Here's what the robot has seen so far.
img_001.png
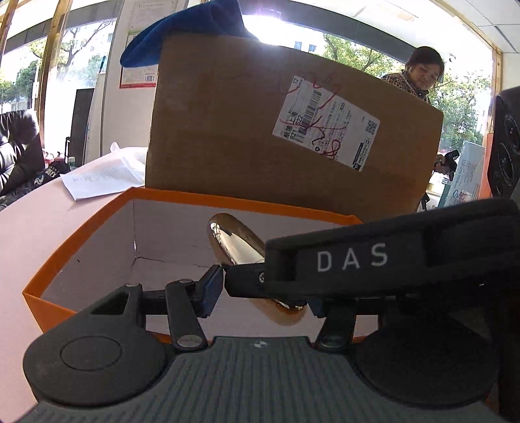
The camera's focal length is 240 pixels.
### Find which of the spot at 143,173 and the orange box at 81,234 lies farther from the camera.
The spot at 143,173

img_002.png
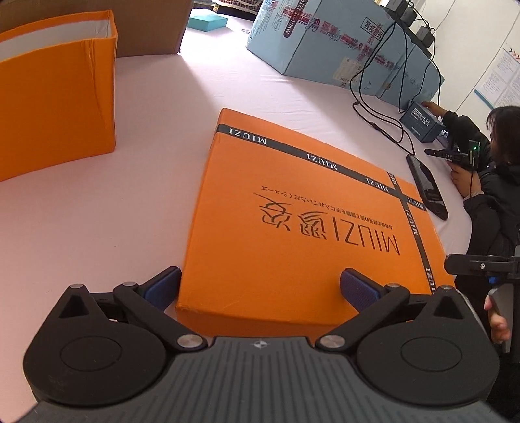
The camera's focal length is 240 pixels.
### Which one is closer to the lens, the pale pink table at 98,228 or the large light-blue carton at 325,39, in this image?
The pale pink table

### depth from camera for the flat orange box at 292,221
16.9 cm

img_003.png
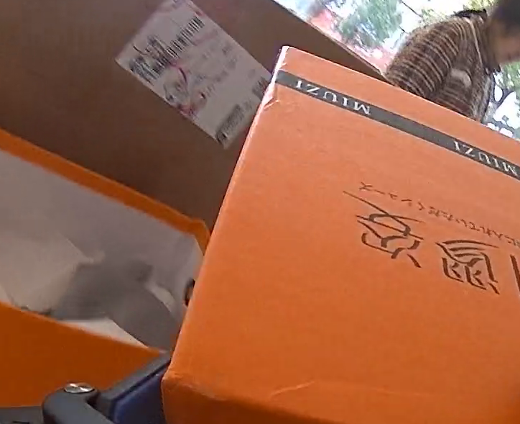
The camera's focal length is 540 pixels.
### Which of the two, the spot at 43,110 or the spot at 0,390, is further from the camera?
The spot at 43,110

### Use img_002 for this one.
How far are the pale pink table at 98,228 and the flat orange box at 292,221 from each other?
14.3 cm

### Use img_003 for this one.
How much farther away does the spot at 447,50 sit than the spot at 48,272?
78.9 cm

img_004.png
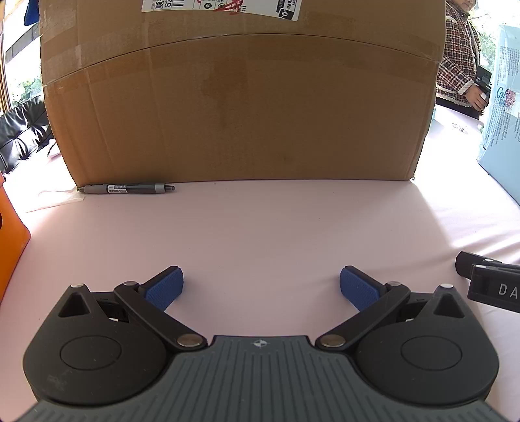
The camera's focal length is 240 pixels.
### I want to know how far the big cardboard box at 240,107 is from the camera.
20.8 cm

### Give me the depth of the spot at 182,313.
13.9 cm

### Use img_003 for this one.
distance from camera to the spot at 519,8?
119.7 cm

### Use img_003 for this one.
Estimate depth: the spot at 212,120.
46.9 cm

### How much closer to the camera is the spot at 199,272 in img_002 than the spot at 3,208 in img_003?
31.4 cm

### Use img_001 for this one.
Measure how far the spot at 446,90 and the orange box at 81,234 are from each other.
481.0 cm

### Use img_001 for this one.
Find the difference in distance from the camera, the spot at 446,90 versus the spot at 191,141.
263.6 cm

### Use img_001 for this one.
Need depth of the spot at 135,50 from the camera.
21.4 cm

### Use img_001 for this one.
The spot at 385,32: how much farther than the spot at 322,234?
267.1 cm

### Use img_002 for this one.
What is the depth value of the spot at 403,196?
26.1 cm

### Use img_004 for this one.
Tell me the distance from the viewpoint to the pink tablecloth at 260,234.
19.2 cm

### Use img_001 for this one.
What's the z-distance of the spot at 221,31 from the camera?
21.3 cm

